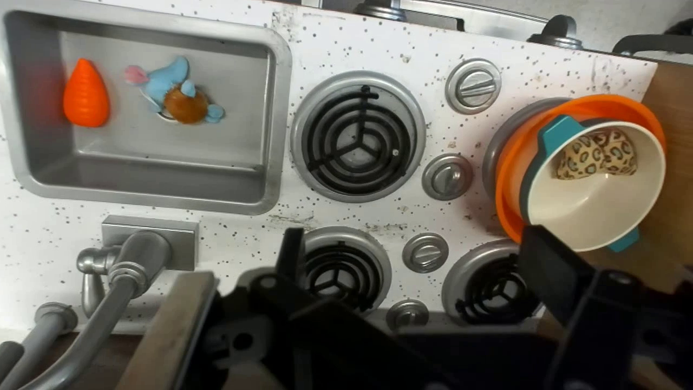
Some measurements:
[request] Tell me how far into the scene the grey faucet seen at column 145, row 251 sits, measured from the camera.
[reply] 15.9 inches
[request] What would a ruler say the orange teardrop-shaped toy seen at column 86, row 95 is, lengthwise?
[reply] 2.9 inches
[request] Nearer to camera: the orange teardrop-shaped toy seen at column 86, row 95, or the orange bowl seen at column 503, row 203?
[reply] the orange bowl
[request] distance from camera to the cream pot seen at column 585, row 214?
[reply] 15.7 inches
